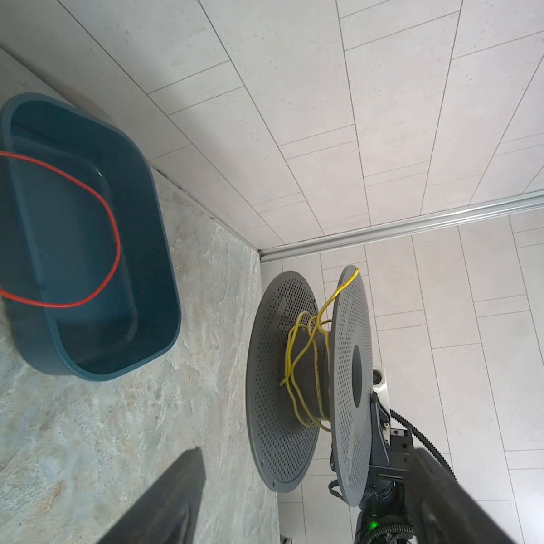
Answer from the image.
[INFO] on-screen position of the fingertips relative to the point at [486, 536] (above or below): above
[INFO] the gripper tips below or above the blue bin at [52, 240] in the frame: below
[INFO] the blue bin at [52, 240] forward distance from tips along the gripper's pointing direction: 25 centimeters
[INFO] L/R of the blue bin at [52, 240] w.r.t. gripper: left
